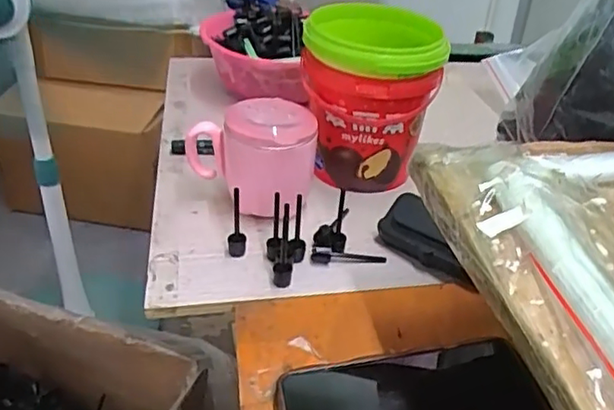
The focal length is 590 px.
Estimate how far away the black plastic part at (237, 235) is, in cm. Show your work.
Edge pixels: (236, 187), (236, 258)
Actual size ≈ 5.8 cm
Size in the image = 258 − 187 = 71 px
Depth = focal length × actual size ÷ size in the image = 590 × 5.8 ÷ 71 = 48.2 cm
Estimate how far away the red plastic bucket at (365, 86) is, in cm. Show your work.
Edge pixels: (372, 3), (372, 193)
Actual size ≈ 18.9 cm
Size in the image = 193 − 3 = 190 px
Depth = focal length × actual size ÷ size in the image = 590 × 18.9 ÷ 190 = 58.7 cm
